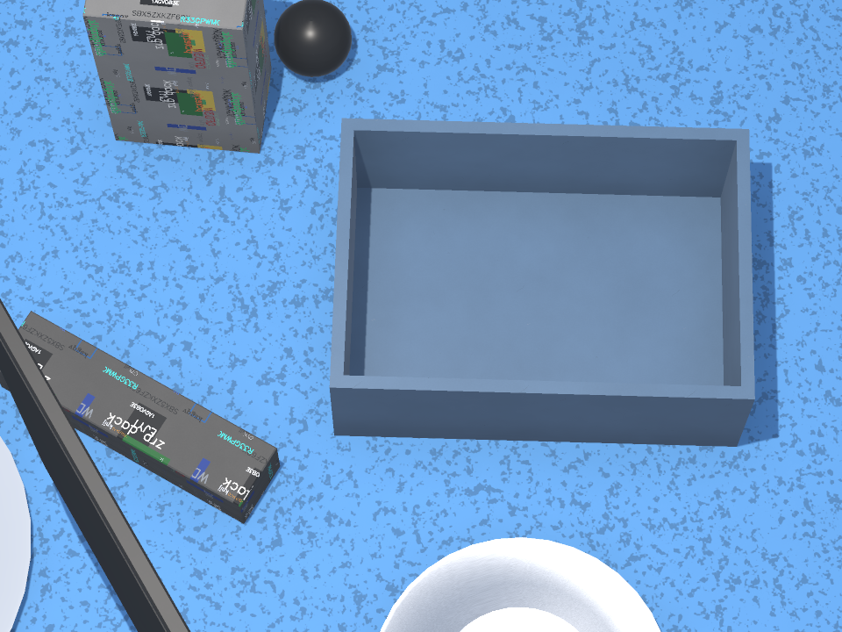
Determine the distance from the bin at pixel <543, 283> to the box at pixel <152, 421>. Report lengths in feet. No need to be exact.
Answer: 1 ft.
what depth is the bin at pixel <543, 283> at
A. 5 ft
B. 2 ft
Answer: A.
What's the camera's distance to the ball at pixel <312, 38>?
A. 3 ft
B. 1 ft
C. 5 ft
Answer: C.
the box at pixel <152, 421> further than 3.1 ft from cam
A. Yes
B. No
Answer: A.
What distance is the spot at pixel <139, 122> from the camera at?
A. 5 ft
B. 8 ft
C. 14 ft
Answer: A.
the depth at the spot at pixel <404, 399>?
A. 10 ft
B. 5 ft
Answer: B.
Looking at this photo, is the spot at pixel <390, 444> or the spot at pixel <148, 568> farther from where the picture was taken?
A. the spot at pixel <390, 444>
B. the spot at pixel <148, 568>
Answer: A.
What's the depth of the spot at pixel <136, 71> in this frame?
A. 10 ft
B. 5 ft
C. 3 ft
Answer: B.
